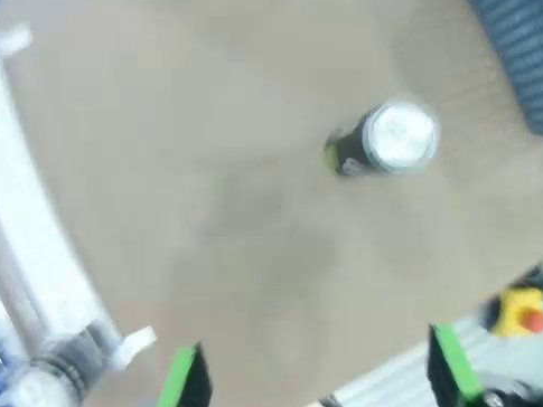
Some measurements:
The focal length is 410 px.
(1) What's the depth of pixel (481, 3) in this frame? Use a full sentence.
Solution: Relative to the camera, pixel (481, 3) sits at a depth of 16.1 in.
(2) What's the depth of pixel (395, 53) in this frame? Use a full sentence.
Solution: Relative to the camera, pixel (395, 53) sits at a depth of 16.5 in.
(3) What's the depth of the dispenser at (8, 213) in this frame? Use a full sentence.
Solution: Relative to the camera, the dispenser at (8, 213) sits at a depth of 14.5 in.
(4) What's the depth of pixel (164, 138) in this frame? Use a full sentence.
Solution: Relative to the camera, pixel (164, 138) sits at a depth of 15.5 in.
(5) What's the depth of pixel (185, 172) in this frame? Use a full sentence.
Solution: Relative to the camera, pixel (185, 172) sits at a depth of 15.6 in.
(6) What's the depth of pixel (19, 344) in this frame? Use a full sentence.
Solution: Relative to the camera, pixel (19, 344) sits at a depth of 14.5 in.
